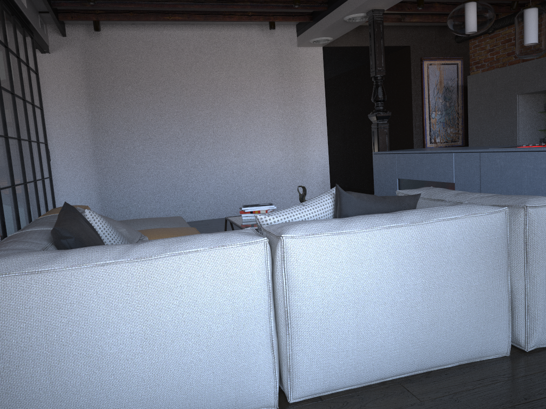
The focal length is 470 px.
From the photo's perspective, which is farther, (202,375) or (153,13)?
(153,13)

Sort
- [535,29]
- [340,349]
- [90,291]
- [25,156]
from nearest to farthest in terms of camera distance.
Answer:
[90,291] → [340,349] → [535,29] → [25,156]

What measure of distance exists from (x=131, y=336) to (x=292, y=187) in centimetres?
574

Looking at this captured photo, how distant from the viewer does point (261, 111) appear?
22.7 feet

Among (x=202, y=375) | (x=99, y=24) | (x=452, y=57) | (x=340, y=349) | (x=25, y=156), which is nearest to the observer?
(x=202, y=375)

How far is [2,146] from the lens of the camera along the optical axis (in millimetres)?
3448

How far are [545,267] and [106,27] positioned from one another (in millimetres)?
5982

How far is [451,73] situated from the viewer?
25.3ft

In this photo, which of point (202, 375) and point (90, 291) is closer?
point (90, 291)

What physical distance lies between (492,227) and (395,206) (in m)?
0.42

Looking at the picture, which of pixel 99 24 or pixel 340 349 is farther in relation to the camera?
pixel 99 24

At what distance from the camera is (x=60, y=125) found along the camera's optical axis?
244 inches

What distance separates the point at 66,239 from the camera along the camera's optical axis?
2.01 meters

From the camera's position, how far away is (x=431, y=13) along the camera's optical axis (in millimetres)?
6821

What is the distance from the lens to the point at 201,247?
165cm

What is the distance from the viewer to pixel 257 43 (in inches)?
268

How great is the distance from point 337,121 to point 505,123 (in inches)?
176

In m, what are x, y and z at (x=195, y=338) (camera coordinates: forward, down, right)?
(1.60, 0.45, -0.26)

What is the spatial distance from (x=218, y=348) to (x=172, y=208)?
17.2 ft

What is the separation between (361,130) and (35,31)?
605 cm

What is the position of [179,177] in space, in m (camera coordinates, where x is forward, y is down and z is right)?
(6.69, -0.43, -1.32)

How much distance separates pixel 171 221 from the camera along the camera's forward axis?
4250mm

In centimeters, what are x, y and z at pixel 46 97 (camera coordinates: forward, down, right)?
(611, -143, -293)
